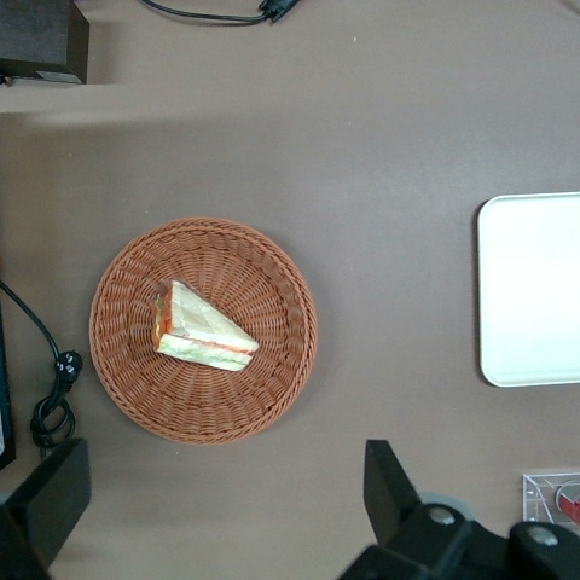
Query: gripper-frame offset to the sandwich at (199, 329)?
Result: Move the gripper 62 mm left, 49 mm down and 379 mm forward.
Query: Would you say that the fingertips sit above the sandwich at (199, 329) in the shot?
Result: No.
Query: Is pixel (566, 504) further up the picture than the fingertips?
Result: No.
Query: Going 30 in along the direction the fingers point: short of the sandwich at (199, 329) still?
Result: no
